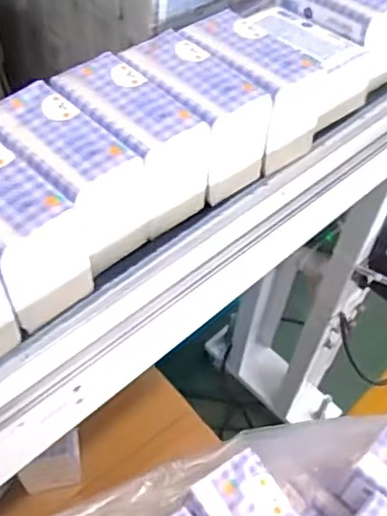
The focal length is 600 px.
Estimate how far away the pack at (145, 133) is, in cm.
47.1
